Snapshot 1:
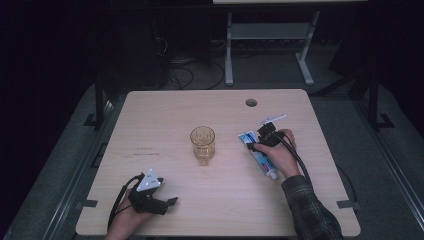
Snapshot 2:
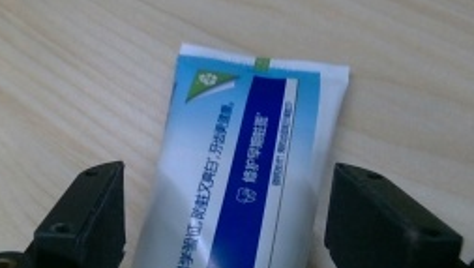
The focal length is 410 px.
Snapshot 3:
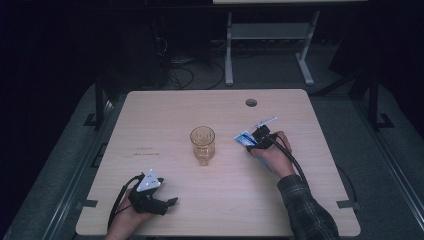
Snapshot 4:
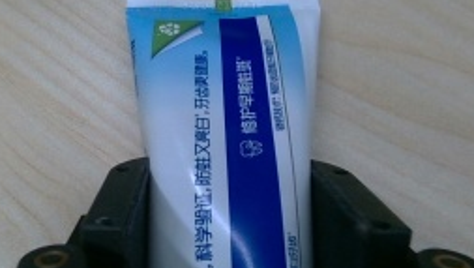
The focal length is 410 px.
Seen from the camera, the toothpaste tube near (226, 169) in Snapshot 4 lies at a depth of 8.5 cm.
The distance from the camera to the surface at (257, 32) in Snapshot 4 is 9.9 cm.
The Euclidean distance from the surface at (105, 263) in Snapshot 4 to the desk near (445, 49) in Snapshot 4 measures 12.4 cm.
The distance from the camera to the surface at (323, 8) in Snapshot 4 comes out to 14.1 cm.
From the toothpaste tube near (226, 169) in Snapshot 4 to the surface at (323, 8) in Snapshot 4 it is 8.0 cm.
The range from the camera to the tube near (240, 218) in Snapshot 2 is 11.7 cm.
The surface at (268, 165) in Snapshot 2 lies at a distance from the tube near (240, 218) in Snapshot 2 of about 1.8 cm.
